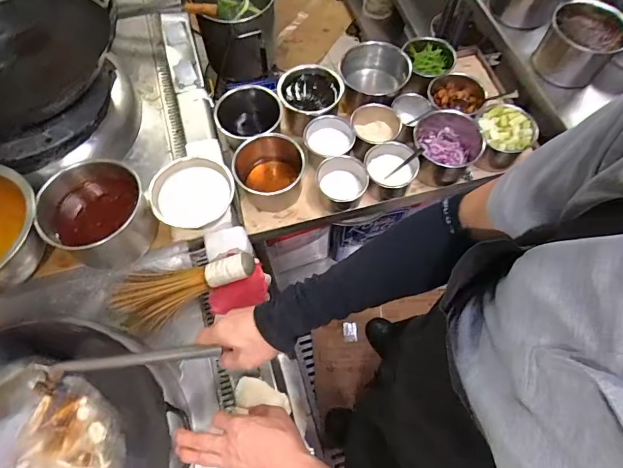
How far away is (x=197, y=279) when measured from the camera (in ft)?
2.56

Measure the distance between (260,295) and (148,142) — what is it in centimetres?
54.0

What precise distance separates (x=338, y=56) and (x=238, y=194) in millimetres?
1388

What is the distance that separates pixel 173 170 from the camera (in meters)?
0.83

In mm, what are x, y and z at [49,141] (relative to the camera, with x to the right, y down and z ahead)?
(-581, -205, 891)

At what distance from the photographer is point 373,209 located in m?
0.95

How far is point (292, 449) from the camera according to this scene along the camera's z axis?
1.609ft

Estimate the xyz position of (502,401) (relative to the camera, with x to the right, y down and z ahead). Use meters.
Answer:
(0.139, 0.122, 0.293)

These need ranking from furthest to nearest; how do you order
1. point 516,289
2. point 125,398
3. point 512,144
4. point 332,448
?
1. point 332,448
2. point 512,144
3. point 125,398
4. point 516,289

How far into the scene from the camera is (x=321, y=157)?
0.94 metres

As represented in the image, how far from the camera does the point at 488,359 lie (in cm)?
33.2

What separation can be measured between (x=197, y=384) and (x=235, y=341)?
366 millimetres

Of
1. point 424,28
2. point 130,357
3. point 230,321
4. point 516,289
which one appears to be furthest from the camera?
point 424,28

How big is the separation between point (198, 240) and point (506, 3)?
37.81 inches

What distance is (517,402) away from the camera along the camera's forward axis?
27.8 centimetres

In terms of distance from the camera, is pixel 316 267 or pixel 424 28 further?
pixel 424 28

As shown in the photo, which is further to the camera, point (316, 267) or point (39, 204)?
point (316, 267)

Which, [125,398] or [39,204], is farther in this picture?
[39,204]

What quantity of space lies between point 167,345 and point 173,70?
688mm

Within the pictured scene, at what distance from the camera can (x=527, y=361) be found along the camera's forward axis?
285 millimetres

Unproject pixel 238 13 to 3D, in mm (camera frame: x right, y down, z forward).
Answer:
(-288, -863, 1575)

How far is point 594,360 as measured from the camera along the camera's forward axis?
241 mm

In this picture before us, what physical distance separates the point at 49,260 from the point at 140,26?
0.75 m
